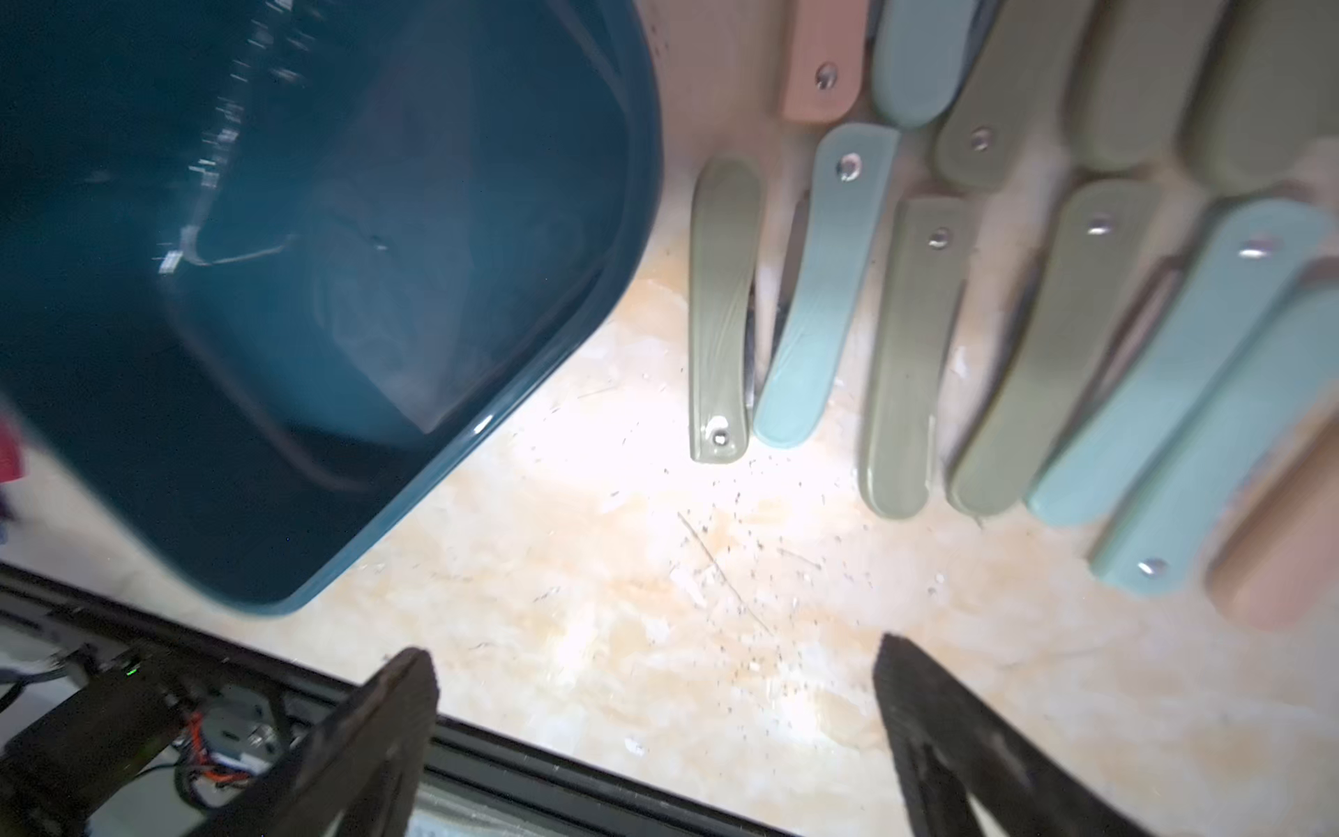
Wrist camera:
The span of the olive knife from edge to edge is 0.8 inches.
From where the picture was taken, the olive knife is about 6.5 inches away.
